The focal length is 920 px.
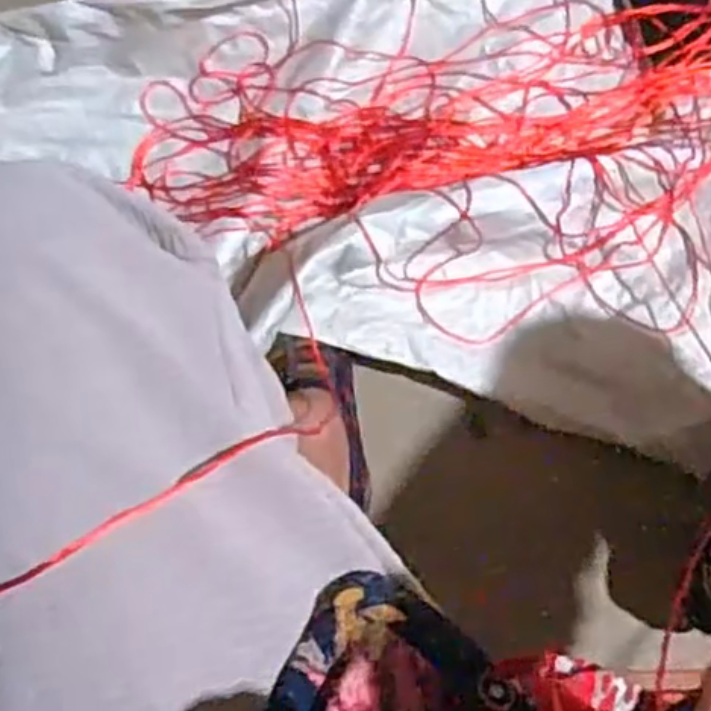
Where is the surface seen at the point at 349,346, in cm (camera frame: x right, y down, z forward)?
(-0.4, -0.8, 74.6)

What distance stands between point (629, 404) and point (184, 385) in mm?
491

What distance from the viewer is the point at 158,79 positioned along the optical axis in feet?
2.793

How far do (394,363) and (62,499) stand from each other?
0.446m

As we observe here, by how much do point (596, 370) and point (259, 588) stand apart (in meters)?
0.476

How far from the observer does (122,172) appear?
0.868m

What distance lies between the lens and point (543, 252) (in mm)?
808

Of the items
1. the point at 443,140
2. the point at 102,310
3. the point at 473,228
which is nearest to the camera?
the point at 102,310

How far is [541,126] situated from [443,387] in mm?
268

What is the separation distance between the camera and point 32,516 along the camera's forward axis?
33.3 cm

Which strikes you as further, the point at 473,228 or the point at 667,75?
the point at 667,75

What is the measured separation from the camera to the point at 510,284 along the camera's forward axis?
0.803 metres

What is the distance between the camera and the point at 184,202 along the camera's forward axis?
843 mm

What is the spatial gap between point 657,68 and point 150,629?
705 mm

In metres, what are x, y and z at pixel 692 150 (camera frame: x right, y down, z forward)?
(0.299, -0.181, 0.793)

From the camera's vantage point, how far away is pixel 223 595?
13.95 inches

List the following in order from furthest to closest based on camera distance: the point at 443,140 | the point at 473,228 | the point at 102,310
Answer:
the point at 443,140 → the point at 473,228 → the point at 102,310

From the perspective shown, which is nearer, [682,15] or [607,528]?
[607,528]

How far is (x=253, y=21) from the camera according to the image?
2.751 ft

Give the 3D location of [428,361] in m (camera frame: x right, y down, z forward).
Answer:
(0.060, 0.004, 0.759)

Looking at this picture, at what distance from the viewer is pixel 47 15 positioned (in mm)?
789

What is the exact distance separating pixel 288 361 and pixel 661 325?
31.8cm

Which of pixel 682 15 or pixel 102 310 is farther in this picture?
pixel 682 15
